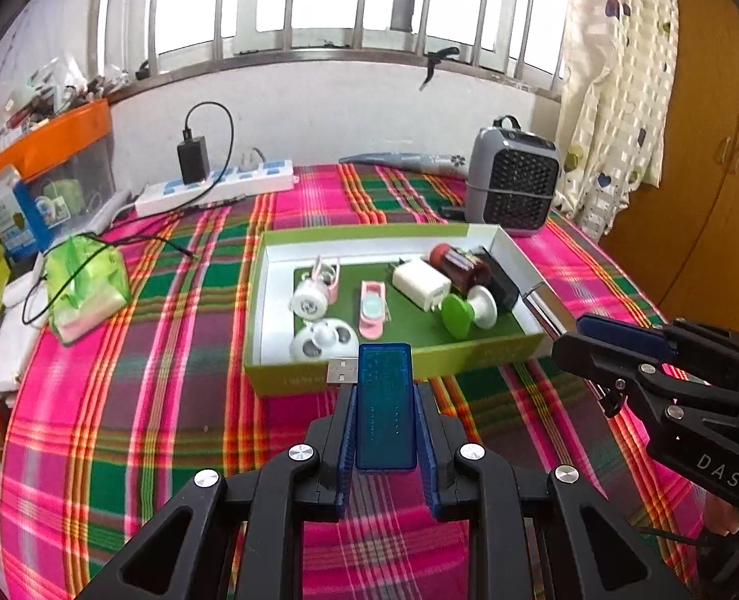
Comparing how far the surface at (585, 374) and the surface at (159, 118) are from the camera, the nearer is the surface at (585, 374).
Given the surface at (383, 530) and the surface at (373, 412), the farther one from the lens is the surface at (383, 530).
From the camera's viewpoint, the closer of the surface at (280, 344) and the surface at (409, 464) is the surface at (409, 464).
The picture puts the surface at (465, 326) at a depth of 21.8cm.
